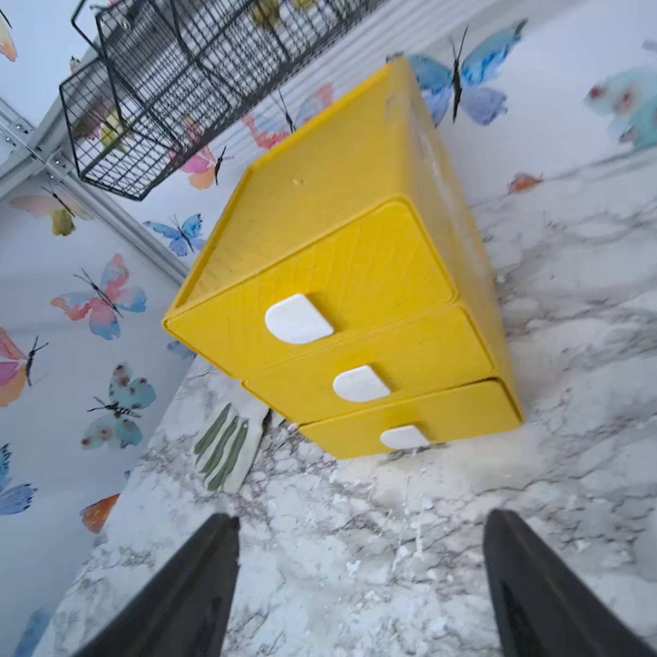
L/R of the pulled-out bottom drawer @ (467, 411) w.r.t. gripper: Right.
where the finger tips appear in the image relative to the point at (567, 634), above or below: Above.
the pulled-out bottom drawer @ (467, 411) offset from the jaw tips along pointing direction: 7 inches.
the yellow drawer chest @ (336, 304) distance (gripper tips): 5 inches.
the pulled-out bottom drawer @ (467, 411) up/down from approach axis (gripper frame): Down 4 inches.
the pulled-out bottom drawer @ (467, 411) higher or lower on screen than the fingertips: Higher.
